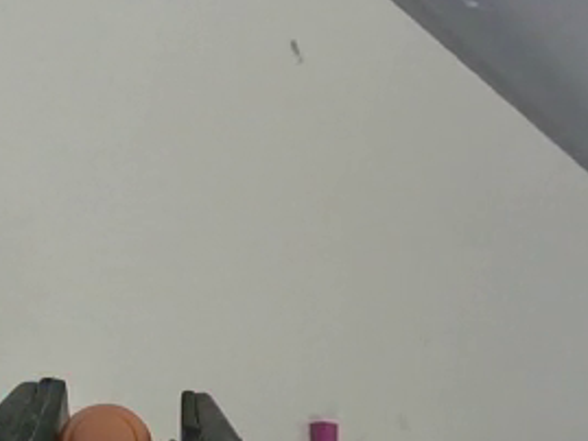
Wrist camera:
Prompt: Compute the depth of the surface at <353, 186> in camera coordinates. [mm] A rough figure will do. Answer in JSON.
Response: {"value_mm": 468}

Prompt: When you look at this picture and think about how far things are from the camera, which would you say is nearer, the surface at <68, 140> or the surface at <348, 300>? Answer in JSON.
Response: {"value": "surface at <68, 140>"}

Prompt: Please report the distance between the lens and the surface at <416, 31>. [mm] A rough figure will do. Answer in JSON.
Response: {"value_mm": 544}

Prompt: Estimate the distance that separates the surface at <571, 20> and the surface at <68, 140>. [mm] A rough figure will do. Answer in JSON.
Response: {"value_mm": 423}

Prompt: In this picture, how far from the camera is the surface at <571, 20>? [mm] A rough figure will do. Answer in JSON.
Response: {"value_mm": 630}

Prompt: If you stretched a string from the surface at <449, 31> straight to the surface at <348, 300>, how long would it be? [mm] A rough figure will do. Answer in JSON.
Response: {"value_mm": 220}

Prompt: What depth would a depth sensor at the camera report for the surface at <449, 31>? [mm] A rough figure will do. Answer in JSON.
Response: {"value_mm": 584}

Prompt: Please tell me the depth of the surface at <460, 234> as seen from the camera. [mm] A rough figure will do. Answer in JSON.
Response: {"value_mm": 555}

